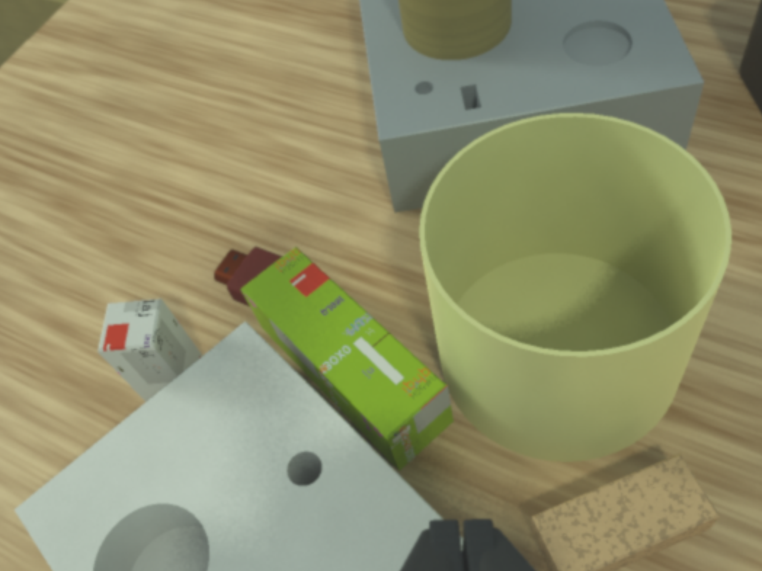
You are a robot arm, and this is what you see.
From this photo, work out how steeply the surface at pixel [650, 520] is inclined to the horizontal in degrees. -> 0
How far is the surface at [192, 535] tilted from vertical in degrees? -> 89
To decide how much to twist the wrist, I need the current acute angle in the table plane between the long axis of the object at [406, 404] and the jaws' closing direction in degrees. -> 49
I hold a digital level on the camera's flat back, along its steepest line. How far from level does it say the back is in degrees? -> 34
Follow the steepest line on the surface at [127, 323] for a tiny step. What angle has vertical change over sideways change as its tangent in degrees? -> 0
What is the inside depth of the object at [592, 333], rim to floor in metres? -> 0.07
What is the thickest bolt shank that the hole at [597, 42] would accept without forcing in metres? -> 0.03
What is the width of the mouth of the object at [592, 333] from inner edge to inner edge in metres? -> 0.08
